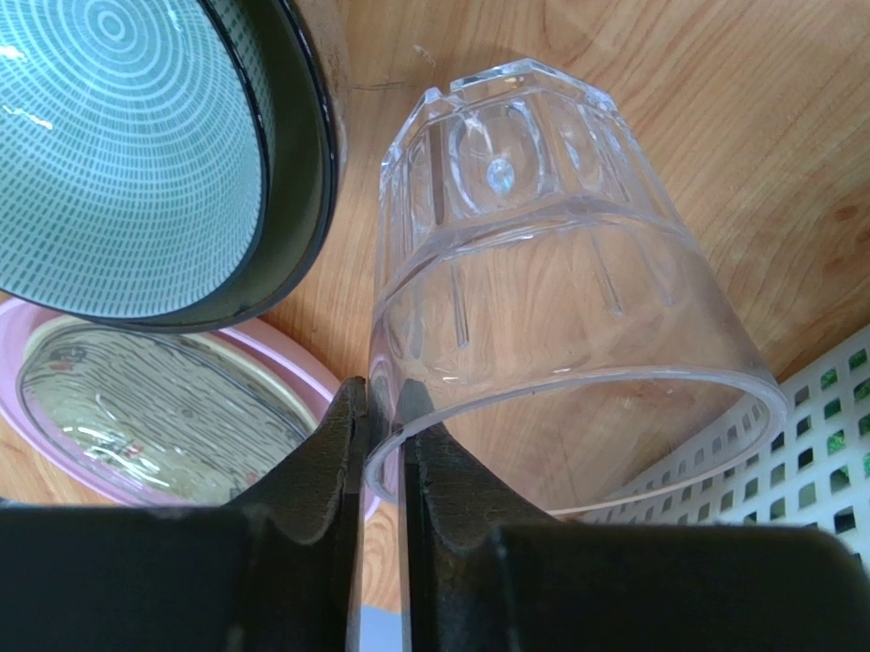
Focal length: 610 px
the pink plate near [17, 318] less than 80 mm from the end effector fingertips
True or false? false
The white basket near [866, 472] is on the left or the right of the end effector? right
